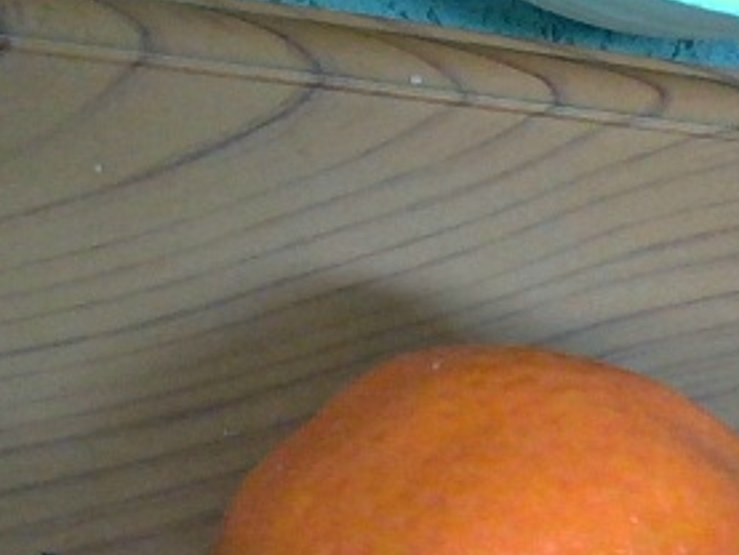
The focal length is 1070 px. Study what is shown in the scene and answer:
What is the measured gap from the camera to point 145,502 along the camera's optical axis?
14.8 centimetres

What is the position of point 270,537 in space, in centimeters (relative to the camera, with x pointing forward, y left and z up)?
(10.5, 1.0, -2.6)

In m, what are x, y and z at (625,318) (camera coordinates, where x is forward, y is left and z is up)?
(0.170, -0.041, -0.007)

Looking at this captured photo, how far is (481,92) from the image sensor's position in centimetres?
16.8

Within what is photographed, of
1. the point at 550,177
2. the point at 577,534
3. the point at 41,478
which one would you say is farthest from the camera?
the point at 550,177

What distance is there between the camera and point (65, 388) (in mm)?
148

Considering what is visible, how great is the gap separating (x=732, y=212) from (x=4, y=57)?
0.375 ft

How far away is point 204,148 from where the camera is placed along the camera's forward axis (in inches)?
6.17

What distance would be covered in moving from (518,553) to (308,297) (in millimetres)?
73

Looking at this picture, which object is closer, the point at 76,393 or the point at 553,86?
the point at 76,393

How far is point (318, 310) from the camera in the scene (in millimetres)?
158

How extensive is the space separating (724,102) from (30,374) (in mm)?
117

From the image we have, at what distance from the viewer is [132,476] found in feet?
0.487

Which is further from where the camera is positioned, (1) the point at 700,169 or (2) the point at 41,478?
(1) the point at 700,169

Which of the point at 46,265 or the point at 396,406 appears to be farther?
the point at 46,265

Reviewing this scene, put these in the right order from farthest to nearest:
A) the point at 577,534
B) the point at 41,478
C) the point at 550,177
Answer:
the point at 550,177
the point at 41,478
the point at 577,534

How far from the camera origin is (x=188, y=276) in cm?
15.4

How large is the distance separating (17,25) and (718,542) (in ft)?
0.377

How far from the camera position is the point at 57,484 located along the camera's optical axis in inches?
5.74

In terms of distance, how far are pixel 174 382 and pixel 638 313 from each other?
74 millimetres

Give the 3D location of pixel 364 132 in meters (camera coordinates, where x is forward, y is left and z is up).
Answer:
(0.163, 0.001, 0.021)

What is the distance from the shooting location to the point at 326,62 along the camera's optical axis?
0.163 meters

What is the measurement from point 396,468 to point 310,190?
6.7cm
